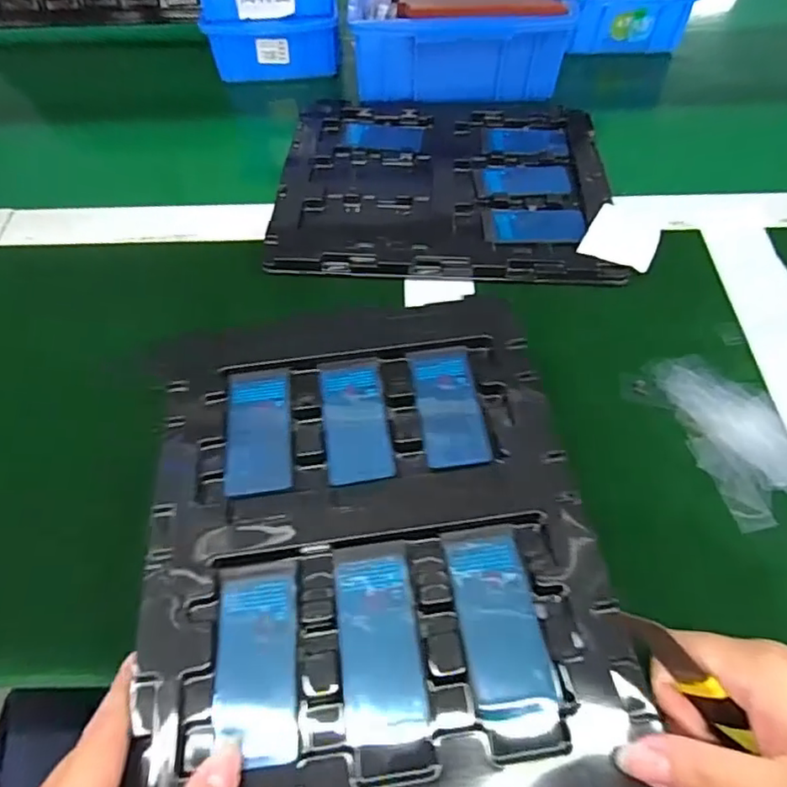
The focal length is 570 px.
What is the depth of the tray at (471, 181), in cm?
48.9
